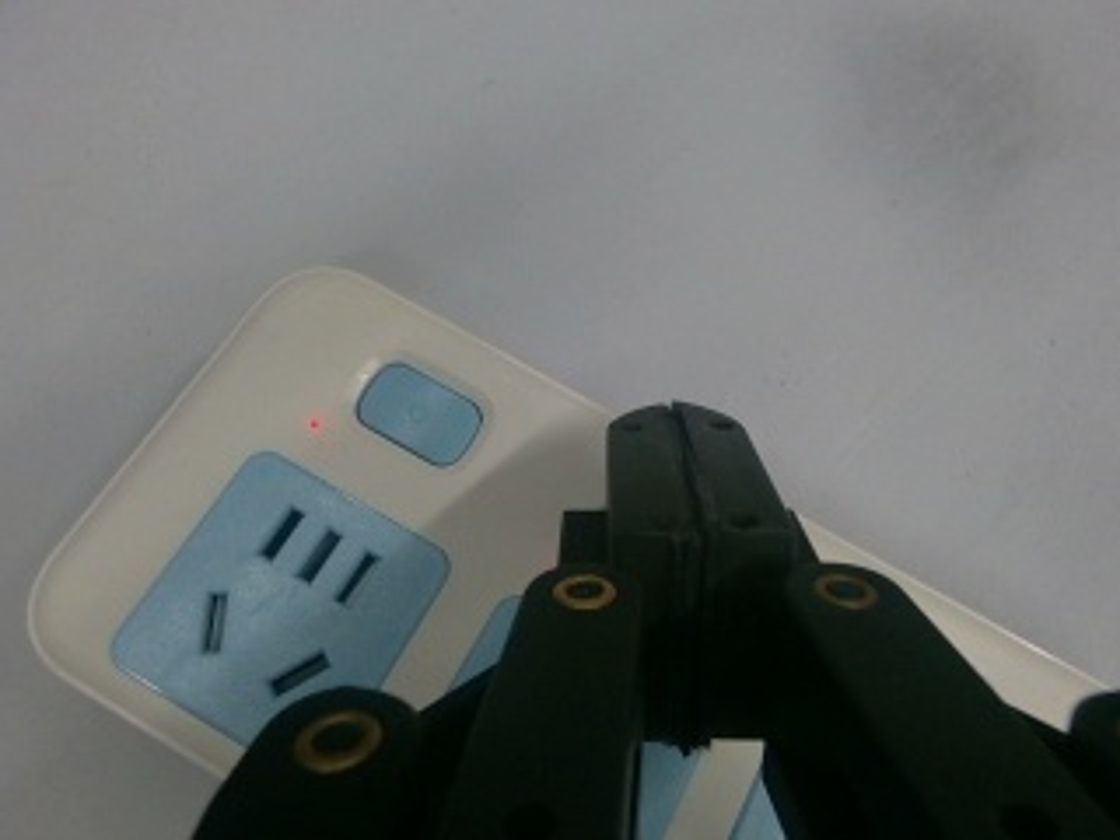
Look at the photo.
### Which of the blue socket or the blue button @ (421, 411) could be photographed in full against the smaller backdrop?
the blue button

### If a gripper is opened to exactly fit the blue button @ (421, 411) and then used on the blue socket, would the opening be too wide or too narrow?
too narrow

